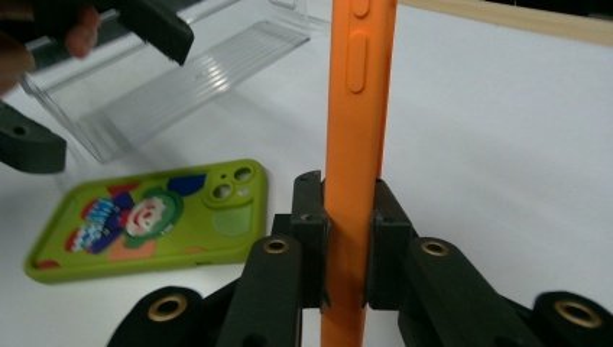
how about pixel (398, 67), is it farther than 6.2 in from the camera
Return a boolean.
true
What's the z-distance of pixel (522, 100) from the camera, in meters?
0.239 m
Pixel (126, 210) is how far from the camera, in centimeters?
21.2 cm
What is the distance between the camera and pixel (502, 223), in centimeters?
17.6 cm
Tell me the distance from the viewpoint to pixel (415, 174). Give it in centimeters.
20.9 cm
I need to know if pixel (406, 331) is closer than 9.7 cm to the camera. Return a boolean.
true
